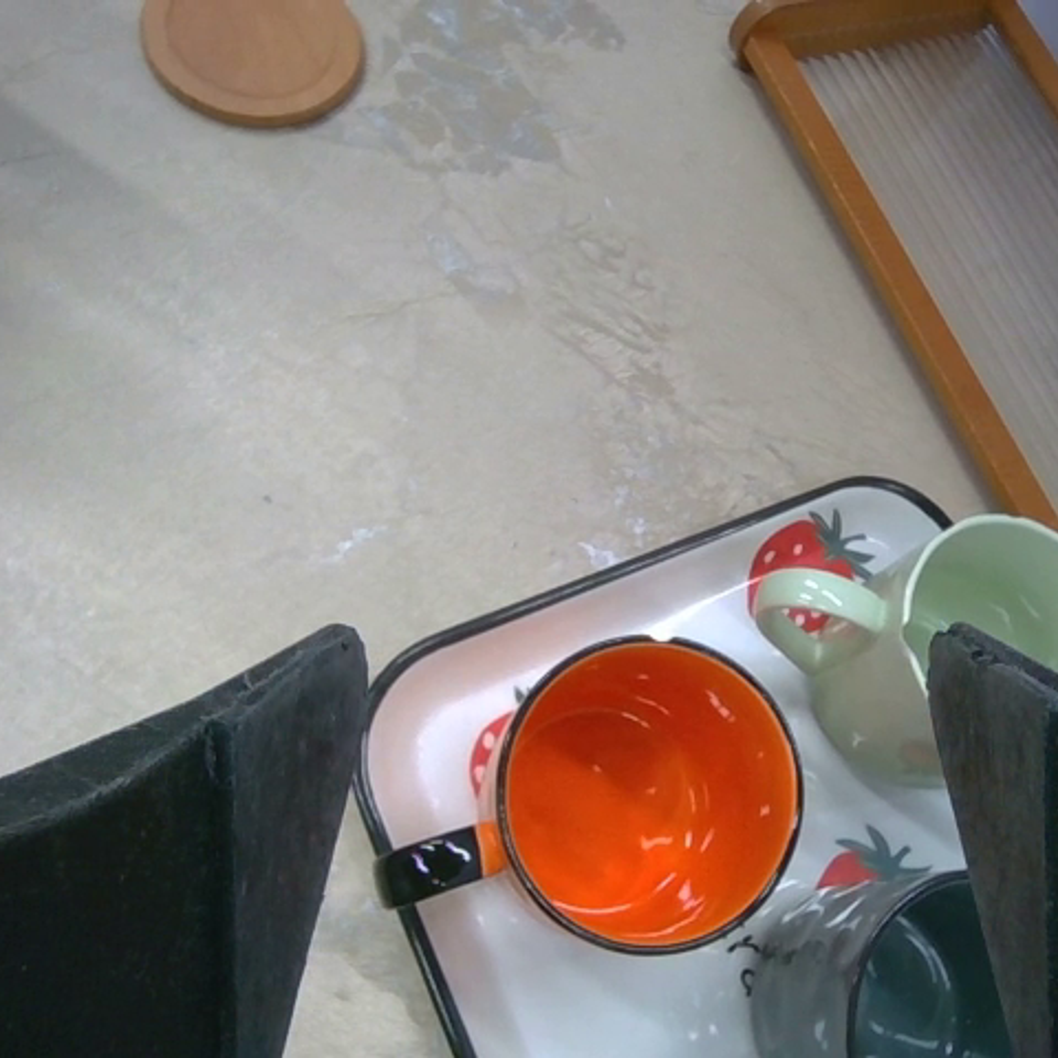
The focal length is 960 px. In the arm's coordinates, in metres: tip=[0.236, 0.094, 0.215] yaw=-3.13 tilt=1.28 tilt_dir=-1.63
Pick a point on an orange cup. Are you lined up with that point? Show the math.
Orange cup: at (642, 776)
Where the gripper would land if it went straight down: (506, 796)
Error right in the image ≈ 0.047 m
Error up in the image ≈ 0.007 m
Image right, in the arm's axes = (cos(yaw), sin(yaw)) = (cos(-3.13), sin(-3.13)) = (-1.000, -0.012)
Image up, in the arm's axes = (-sin(yaw), cos(yaw)) = (0.012, -1.000)
Move = error right * image right + error up * image up = 0.047 * (-1.000, -0.012) + 0.007 * (0.012, -1.000) = (-0.047, -0.008) m
Target = tip + move = (0.236, 0.094) + (-0.047, -0.008) = (0.189, 0.086) m
Distance to move = sqrt((-0.047)^2 + (-0.008)^2) = 0.048 m
Lined up (within 0.02 m)? 0.048 >= 0.02, so no
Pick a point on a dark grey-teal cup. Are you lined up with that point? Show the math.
Dark grey-teal cup: at (915, 992)
Where the gripper would land if it went straight down: (506, 796)
Error right in the image ≈ 0.154 m
Error up in the image ≈ -0.066 m
Image right, in the arm's axes = (cos(yaw), sin(yaw)) = (cos(-3.13), sin(-3.13)) = (-1.000, -0.012)
Image up, in the arm's axes = (-sin(yaw), cos(yaw)) = (0.012, -1.000)
Move = error right * image right + error up * image up = 0.154 * (-1.000, -0.012) + (-0.066) * (0.012, -1.000) = (-0.155, 0.064) m
Target = tip + move = (0.236, 0.094) + (-0.155, 0.064) = (0.081, 0.158) m
Distance to move = sqrt((-0.155)^2 + 0.064^2) = 0.168 m
Lined up (within 0.02 m)? 0.168 >= 0.02, so no
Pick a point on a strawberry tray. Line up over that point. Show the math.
Strawberry tray: at (538, 997)
Where the gripper would land if it went straight down: (506, 796)
Error right in the image ≈ 0.015 m
Error up in the image ≈ -0.064 m
Image right, in the arm's axes = (cos(yaw), sin(yaw)) = (cos(-3.13), sin(-3.13)) = (-1.000, -0.012)
Image up, in the arm's axes = (-sin(yaw), cos(yaw)) = (0.012, -1.000)
Move = error right * image right + error up * image up = 0.015 * (-1.000, -0.012) + (-0.064) * (0.012, -1.000) = (-0.016, 0.064) m
Target = tip + move = (0.236, 0.094) + (-0.016, 0.064) = (0.220, 0.158) m
Distance to move = sqrt((-0.016)^2 + 0.064^2) = 0.066 m
Lined up before moving (within 0.02 m)? 0.066 >= 0.02, so no
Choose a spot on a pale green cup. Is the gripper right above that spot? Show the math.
Pale green cup: at (999, 574)
Where the gripper would land if it went straight down: (506, 796)
Error right in the image ≈ 0.165 m
Error up in the image ≈ 0.075 m
Image right, in the arm's axes = (cos(yaw), sin(yaw)) = (cos(-3.13), sin(-3.13)) = (-1.000, -0.012)
Image up, in the arm's axes = (-sin(yaw), cos(yaw)) = (0.012, -1.000)
Move = error right * image right + error up * image up = 0.165 * (-1.000, -0.012) + 0.075 * (0.012, -1.000) = (-0.164, -0.077) m
Target = tip + move = (0.236, 0.094) + (-0.164, -0.077) = (0.072, 0.017) m
Distance to move = sqrt((-0.164)^2 + (-0.077)^2) = 0.181 m
Lined up (within 0.02 m)? 0.181 >= 0.02, so no
